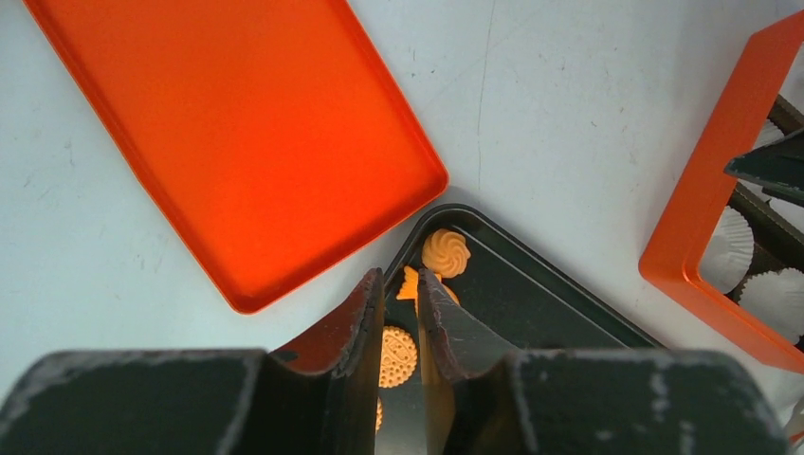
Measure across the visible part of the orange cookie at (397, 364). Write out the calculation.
Real size: about 4.6 cm
Edge pixels: (396, 385), (401, 329)
Size in pixels = sqrt((401 - 396)^2 + (385 - 329)^2) = 56 px
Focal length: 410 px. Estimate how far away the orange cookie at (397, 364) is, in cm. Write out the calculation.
Depth = focal length * real size / size in pixels = 410 * 4.6 / 56 = 33.7 cm
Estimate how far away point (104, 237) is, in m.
0.295
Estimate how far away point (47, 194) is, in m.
0.289
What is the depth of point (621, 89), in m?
0.405
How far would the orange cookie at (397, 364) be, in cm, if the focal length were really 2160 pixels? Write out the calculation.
Depth = focal length * real size / size in pixels = 2160 * 4.6 / 56 = 177.4 cm
